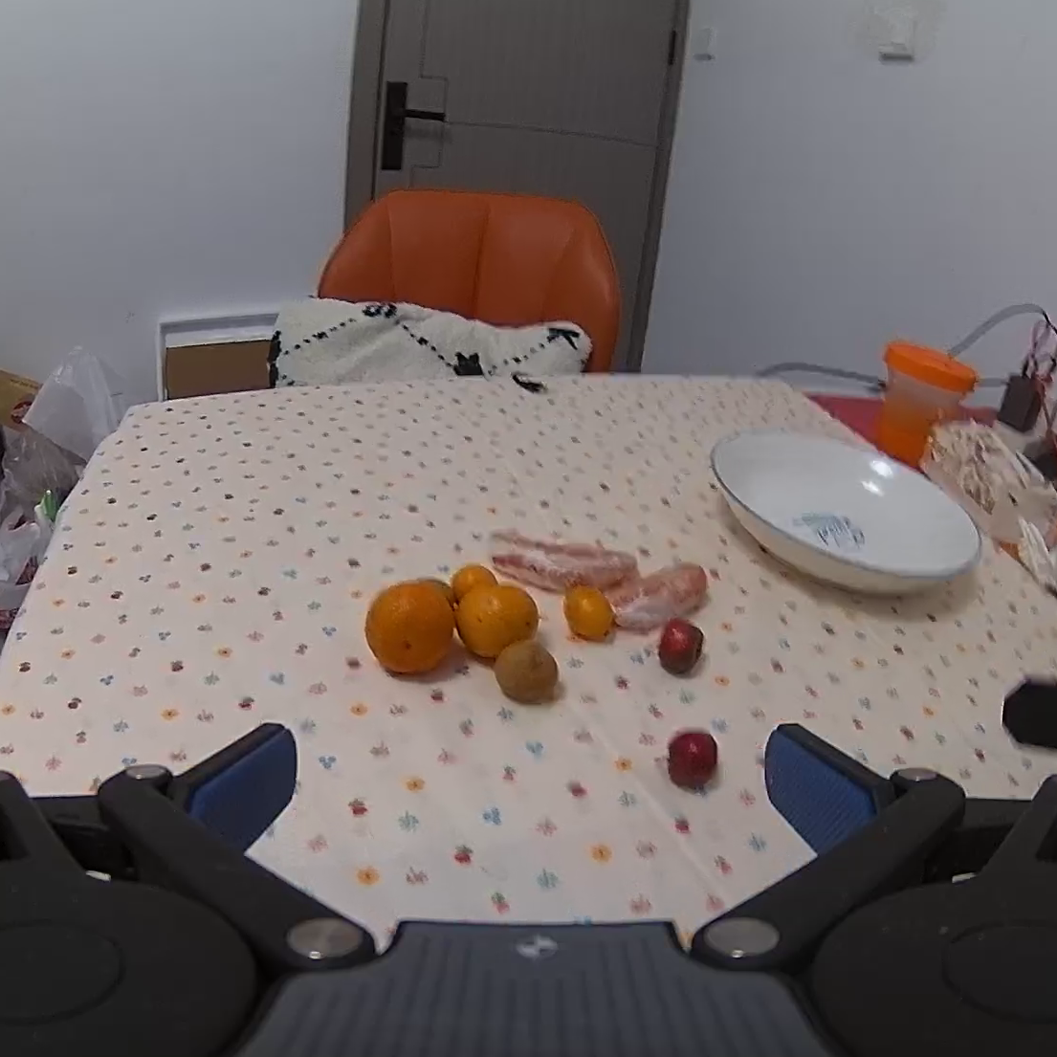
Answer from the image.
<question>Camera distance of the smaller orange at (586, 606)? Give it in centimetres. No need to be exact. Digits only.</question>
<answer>36</answer>
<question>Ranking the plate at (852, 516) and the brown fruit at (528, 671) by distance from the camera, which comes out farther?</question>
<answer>plate</answer>
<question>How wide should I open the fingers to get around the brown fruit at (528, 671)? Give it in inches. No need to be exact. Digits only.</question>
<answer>1</answer>
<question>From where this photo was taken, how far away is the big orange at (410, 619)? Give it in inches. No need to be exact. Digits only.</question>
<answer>12</answer>
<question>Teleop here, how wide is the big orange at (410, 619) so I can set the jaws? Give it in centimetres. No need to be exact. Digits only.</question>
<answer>4</answer>
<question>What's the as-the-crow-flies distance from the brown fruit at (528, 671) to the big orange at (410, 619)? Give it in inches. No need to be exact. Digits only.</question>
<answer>2</answer>
